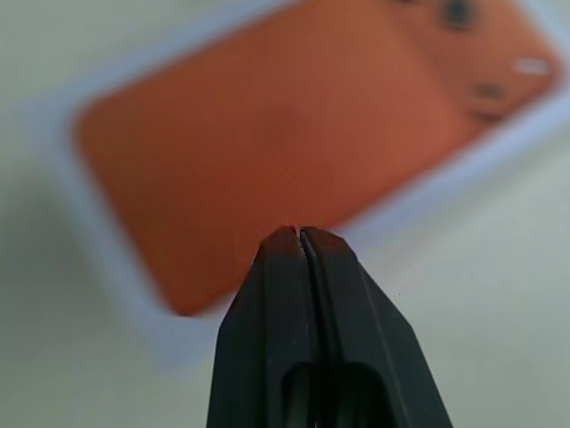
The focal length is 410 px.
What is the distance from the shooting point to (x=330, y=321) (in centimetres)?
6.4

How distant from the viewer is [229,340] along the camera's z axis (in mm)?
64

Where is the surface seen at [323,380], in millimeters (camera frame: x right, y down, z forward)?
(6, 26, 63)

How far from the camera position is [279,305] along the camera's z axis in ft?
0.220

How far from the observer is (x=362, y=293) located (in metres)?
0.069

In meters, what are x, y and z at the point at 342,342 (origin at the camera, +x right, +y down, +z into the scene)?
(0.009, 0.019, 0.061)

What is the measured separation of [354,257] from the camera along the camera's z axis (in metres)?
0.077

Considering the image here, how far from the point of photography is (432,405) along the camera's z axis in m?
0.058

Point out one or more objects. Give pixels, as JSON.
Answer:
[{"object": "phone", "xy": [278, 122]}]

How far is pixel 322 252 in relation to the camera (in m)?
0.077

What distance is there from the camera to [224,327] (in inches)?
2.61
